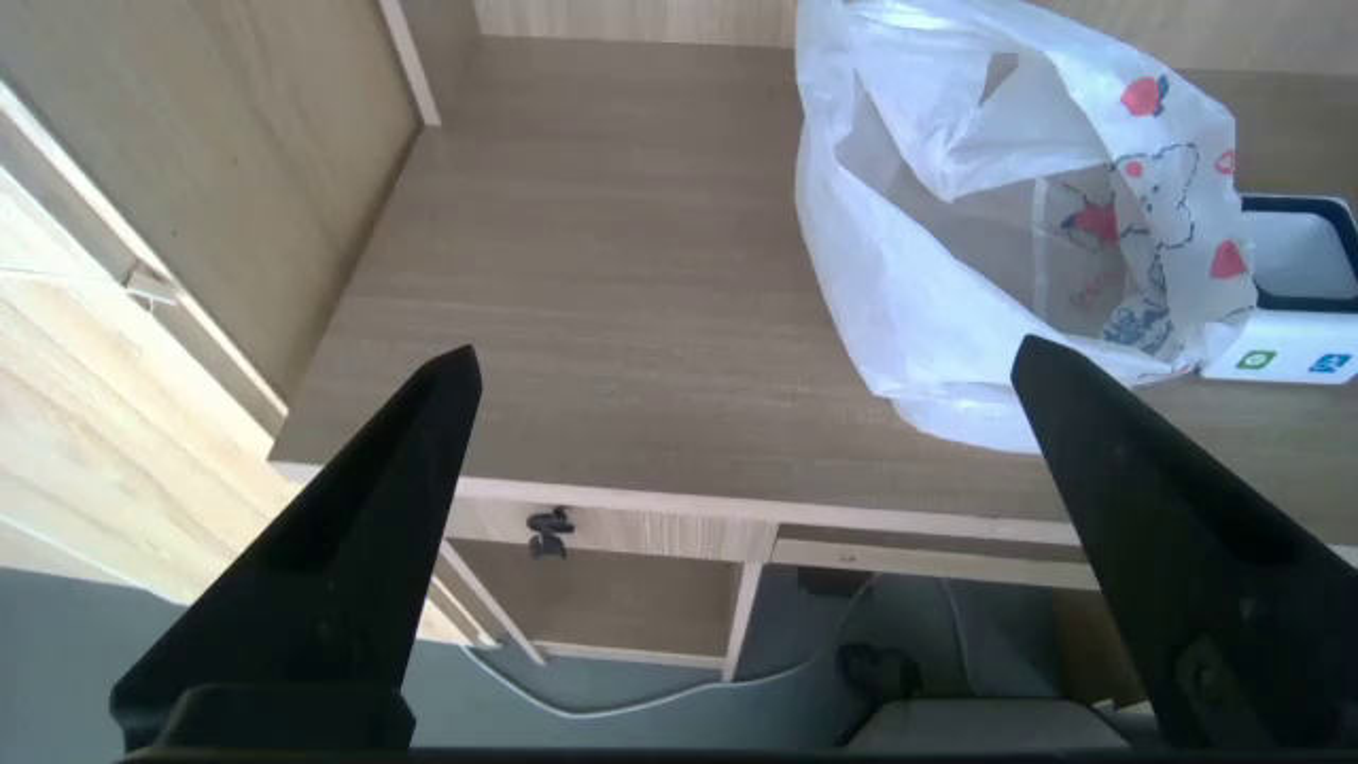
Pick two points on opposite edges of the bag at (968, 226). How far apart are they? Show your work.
Actual size ≈ 26.1 cm
Edges: (803, 226), (1242, 226)
Size in the image = 1242 - 803 = 439 px
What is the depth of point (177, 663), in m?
0.068
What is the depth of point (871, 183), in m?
0.502
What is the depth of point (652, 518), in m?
0.473
